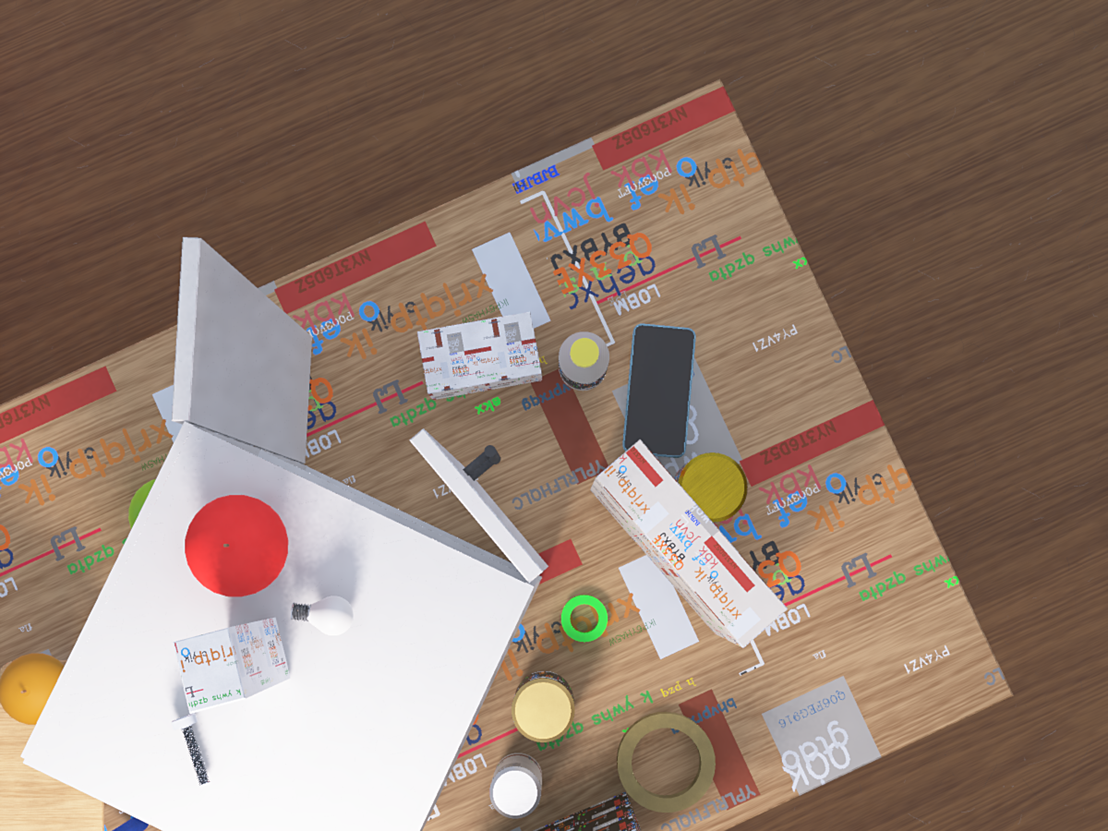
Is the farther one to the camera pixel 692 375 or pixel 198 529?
pixel 692 375

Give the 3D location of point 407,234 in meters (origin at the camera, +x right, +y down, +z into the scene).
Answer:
(-0.166, -0.205, 1.975)

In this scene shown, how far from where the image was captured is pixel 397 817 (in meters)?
1.318

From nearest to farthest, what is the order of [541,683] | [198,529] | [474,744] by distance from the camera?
1. [198,529]
2. [541,683]
3. [474,744]

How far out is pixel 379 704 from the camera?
52.16 inches

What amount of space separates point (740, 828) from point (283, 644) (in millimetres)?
1506

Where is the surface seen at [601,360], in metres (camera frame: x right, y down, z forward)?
(0.050, -0.058, 1.848)

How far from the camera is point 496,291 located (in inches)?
77.55

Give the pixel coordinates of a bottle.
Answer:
(584, 361)

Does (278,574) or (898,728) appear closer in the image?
(278,574)

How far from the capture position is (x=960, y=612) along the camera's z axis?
193.9 centimetres

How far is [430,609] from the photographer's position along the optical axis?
133.0cm

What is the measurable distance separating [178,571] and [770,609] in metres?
0.578

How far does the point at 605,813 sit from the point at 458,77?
1358 mm

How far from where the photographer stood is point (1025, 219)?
275.0 cm

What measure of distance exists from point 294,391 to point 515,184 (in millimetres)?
355

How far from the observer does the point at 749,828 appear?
267.6 cm

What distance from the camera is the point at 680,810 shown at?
6.230ft
